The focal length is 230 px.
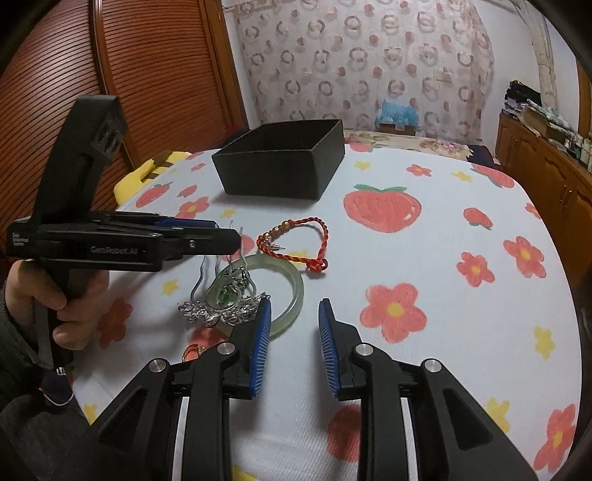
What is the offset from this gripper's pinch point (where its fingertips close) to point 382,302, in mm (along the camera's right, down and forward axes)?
(56, -2, 10)

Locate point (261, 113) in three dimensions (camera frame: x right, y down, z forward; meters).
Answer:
(-0.357, -1.439, 2.091)

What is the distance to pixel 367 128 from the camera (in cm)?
182.5

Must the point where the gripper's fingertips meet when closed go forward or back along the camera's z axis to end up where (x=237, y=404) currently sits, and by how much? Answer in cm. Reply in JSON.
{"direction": "back", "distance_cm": 2.4}

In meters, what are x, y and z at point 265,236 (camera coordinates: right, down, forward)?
(-0.026, -0.011, 0.195)

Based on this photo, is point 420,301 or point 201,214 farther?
point 201,214

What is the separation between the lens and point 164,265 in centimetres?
20.3

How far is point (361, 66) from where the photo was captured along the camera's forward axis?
142.0cm

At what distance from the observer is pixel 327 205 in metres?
0.225

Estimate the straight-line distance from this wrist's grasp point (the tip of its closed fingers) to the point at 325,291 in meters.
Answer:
0.033

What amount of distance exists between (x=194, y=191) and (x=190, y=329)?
23.3cm

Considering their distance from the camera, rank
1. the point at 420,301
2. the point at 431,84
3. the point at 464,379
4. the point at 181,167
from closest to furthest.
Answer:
1. the point at 464,379
2. the point at 420,301
3. the point at 181,167
4. the point at 431,84

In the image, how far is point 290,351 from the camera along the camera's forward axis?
0.127 meters

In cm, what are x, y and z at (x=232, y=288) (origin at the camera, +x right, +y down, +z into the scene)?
(-4.6, 2.8, 16.3)

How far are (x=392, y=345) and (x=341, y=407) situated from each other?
0.046 meters

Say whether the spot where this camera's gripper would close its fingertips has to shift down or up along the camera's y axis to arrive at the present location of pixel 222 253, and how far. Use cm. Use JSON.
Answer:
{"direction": "up", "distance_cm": 3.4}

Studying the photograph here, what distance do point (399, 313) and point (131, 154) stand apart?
106.6 cm

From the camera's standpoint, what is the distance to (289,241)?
7.72 inches

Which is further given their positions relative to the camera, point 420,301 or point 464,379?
point 420,301

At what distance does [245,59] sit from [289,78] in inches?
21.68

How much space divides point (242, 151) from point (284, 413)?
0.301 m

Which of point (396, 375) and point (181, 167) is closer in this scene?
point (396, 375)

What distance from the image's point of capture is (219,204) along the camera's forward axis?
26.7 centimetres

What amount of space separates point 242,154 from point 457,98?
6.809 feet

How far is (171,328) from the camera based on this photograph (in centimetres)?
14.9

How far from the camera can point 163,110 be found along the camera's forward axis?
2.629ft

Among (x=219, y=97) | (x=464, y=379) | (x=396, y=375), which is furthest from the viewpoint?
(x=219, y=97)
